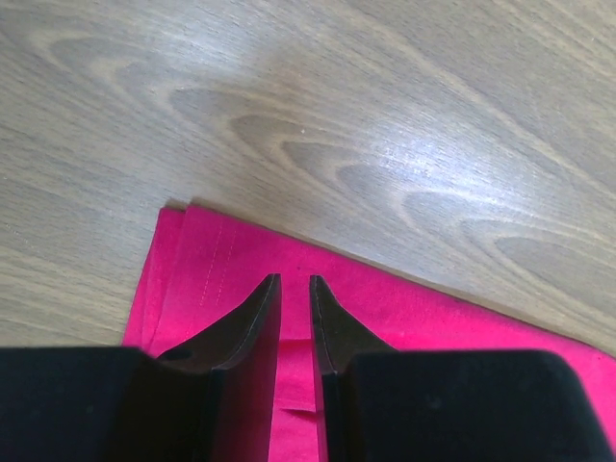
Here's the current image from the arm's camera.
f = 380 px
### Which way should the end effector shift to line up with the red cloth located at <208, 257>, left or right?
Left

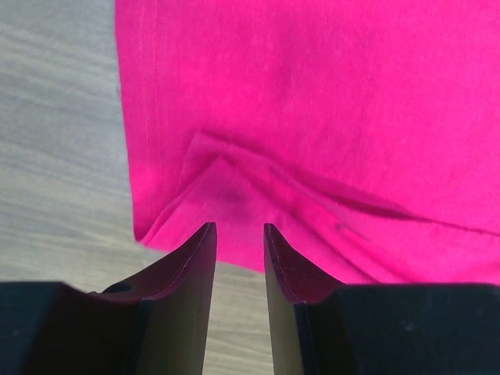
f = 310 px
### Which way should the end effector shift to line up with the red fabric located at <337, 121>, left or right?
Right

